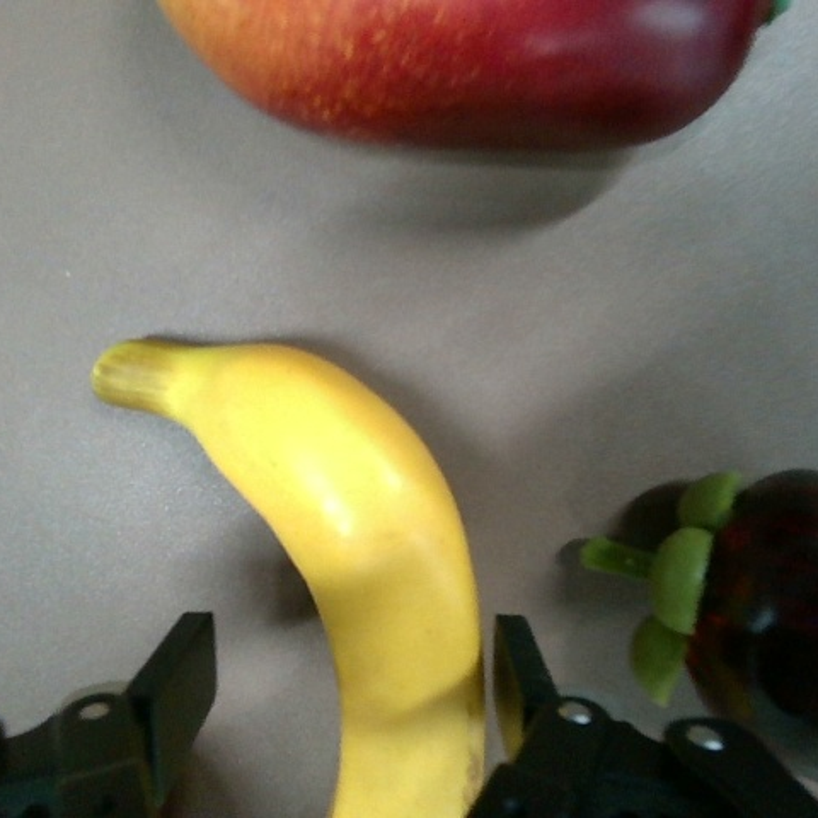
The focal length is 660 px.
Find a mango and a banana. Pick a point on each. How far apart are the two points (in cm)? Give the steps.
Mango: at (457, 58), depth ~ 11.3 cm
Banana: at (357, 546), depth ~ 13.9 cm
Offset across the image ~ 9.1 cm
Depth offset = 13.9 - 11.3 = 2.6 cm
Straight-line distance = sqrt(offset across the image**2 + depth offset**2) = sqrt(9.1**2 + 2.6**2) = 9.5 cm
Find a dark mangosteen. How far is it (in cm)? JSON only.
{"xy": [815, 622], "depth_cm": 12.0}
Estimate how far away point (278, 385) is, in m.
0.144
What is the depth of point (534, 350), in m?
0.166
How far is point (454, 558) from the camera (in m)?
0.143
